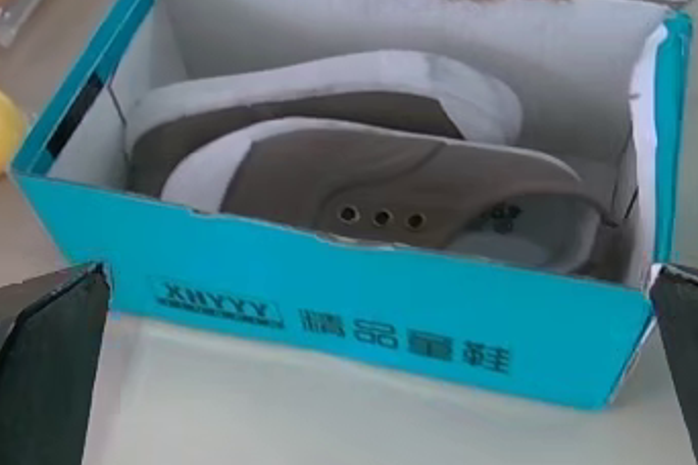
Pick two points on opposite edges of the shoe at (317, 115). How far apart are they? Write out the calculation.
Physical size ≈ 14.9 cm
Edges: (127, 143), (509, 87)
Size in pixels = √((509 − 127)² + (143 − 87)²) = 386 px
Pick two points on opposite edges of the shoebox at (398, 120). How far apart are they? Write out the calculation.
Physical size ≈ 21.2 cm
Edges: (83, 55), (674, 178)
Size in pixels = √((674 − 83)² + (178 − 55)²) = 604 px
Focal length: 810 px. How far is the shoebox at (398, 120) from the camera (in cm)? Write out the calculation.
Distance = focal length × physical size ÷ size in pixels = 810 × 21.2 ÷ 604 = 28.4 cm
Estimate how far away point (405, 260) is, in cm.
23.3
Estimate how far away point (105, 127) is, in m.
0.31
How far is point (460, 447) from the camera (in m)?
0.28
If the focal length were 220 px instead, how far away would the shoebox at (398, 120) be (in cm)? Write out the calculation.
Distance = focal length × physical size ÷ size in pixels = 220 × 21.2 ÷ 604 = 7.7 cm
